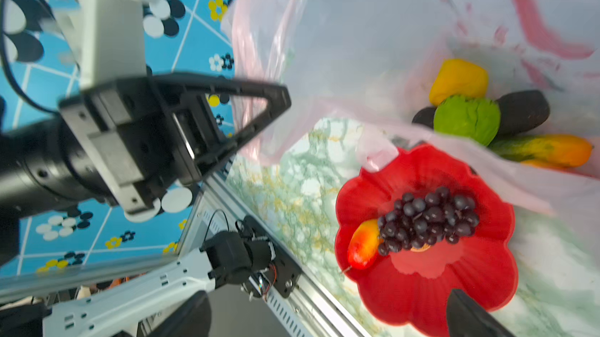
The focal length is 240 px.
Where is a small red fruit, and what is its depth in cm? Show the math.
Pixel: (363, 244)
Opposite edges: (350, 240), (378, 246)
Apparent size = √((378 − 350)² + (246 − 240)²) = 29 px
Real size ≈ 4.4 cm
Distance from the camera = focal length × real size ÷ apparent size = 240 × 4.4 ÷ 29 = 36.4 cm
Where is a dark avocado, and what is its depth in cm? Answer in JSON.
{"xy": [522, 110], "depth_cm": 28.9}
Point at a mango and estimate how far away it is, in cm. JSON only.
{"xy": [555, 150], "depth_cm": 27.5}
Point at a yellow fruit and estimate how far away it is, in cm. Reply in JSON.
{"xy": [458, 80], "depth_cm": 32.1}
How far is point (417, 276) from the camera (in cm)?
37.5
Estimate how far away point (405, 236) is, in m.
0.356
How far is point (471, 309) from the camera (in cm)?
7.8
